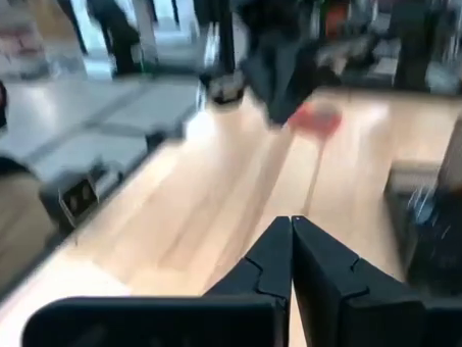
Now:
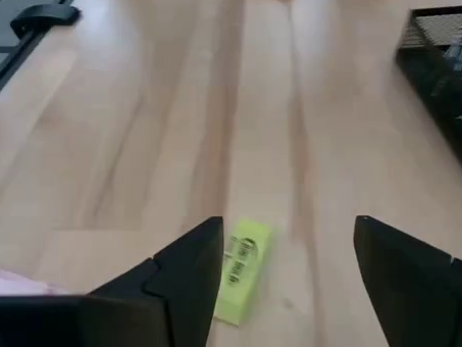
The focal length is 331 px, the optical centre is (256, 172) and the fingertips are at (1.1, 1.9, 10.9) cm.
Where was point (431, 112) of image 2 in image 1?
[396, 236]
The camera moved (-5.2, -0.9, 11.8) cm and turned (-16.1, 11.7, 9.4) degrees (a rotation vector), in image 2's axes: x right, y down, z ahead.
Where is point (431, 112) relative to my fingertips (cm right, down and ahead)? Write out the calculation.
Same point in image 1: (396, 236)
Lens distortion: small
Without the rotation = (396, 236) rotated by (16.1, -11.7, -9.4) degrees = (322, 124)
Shift in x = 322 - 431 = -109 px
Pixels from centre = 322 - 256 = 66 px
Depth = (focal length × move right - pixels from centre × move ahead) / shift = (331 × (-5.2) - 66 × 11.8) / (-109) = (-1721.2 - 778.8) / (-109) = -2500 / (-109) = 22.9 cm
Right of the camera ≈ 12.3 cm
Down from the camera ≈ -4.2 cm
From the fingertips = (right, down, depth) - fingertips = (12.3, -4.2, 22.9) - (1.1, 1.9, 10.9) = (11.2, -6.1, 12.0) cm
Between the fingers? no
